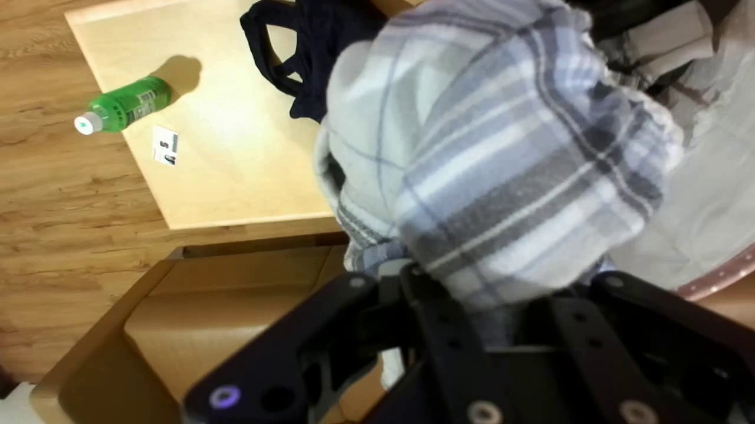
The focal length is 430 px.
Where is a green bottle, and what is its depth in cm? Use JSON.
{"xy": [132, 105], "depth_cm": 76.9}
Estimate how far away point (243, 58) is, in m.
0.82
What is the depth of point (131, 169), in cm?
152.3
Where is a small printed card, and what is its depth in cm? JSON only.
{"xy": [164, 145], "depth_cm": 93.7}
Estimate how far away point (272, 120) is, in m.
0.87
